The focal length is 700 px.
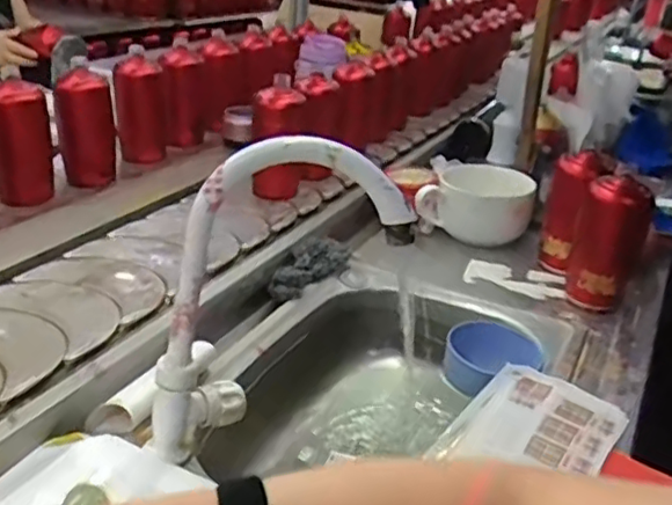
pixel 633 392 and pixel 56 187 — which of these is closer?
pixel 633 392

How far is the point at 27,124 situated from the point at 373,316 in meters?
0.56

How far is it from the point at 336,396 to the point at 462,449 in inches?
8.49

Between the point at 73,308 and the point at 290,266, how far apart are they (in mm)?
271

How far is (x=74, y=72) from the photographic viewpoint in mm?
1067

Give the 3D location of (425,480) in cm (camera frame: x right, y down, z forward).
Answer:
(3.9, 9.8, 30.1)

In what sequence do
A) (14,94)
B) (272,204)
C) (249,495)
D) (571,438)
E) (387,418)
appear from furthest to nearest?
(272,204)
(14,94)
(387,418)
(571,438)
(249,495)

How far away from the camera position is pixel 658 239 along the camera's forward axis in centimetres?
107.8

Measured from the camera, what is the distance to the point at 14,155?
3.290 ft

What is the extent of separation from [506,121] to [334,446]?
3.130 feet

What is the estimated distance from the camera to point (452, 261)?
104.6 centimetres

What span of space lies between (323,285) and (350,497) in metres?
0.61

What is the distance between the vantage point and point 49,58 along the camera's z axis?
1.53 meters

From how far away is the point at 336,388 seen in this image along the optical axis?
0.83 meters

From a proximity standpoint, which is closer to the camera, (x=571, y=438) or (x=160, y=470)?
(x=160, y=470)

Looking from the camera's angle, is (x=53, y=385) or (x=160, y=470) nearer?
(x=160, y=470)

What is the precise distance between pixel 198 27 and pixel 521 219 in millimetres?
1721

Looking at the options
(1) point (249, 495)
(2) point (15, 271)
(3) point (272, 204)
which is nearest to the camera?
(1) point (249, 495)

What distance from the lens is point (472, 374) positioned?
78.2 cm

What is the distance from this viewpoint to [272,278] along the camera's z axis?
895 mm

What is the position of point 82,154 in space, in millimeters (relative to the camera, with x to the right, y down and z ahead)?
(-398, -154, 1098)

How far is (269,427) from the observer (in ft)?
2.55

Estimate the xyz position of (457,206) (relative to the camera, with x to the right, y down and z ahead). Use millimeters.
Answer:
(187, -71, 1075)
